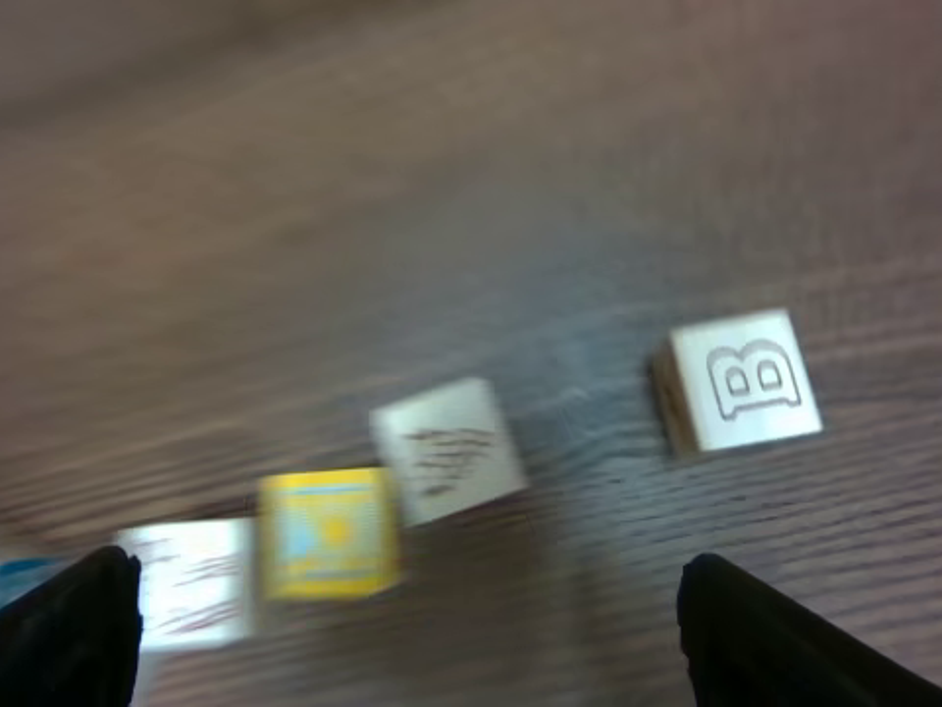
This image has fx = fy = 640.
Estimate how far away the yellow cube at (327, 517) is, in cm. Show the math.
Physical size ≈ 3.2 cm
Edges: (324, 472), (333, 599)
Apparent size = √((333 - 324)² + (599 - 472)²) = 127 px
Distance = focal length × physical size / apparent size = 640 × 3.2 / 127 = 16.1 cm
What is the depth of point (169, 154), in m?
0.234
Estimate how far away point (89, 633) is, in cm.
7.3
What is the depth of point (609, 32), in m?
0.219
